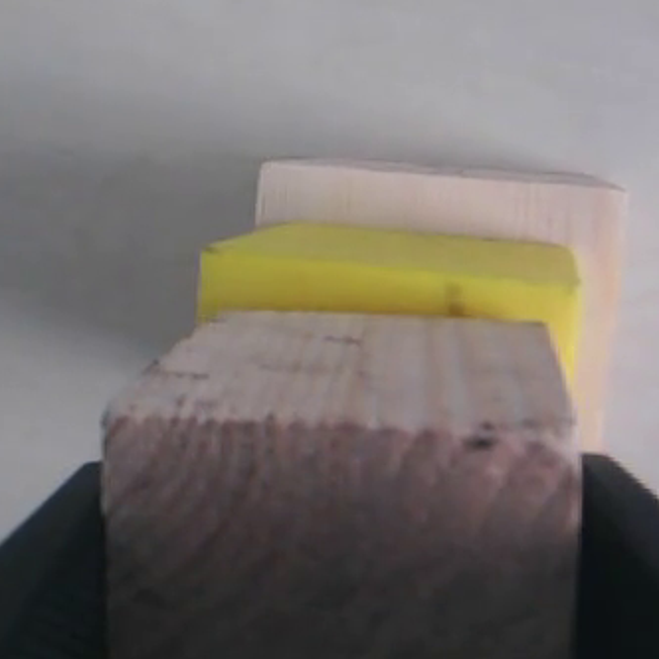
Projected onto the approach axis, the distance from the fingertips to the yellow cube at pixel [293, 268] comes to 0.04 m.
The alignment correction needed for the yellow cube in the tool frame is 0.01 m to the left and 0.02 m up.
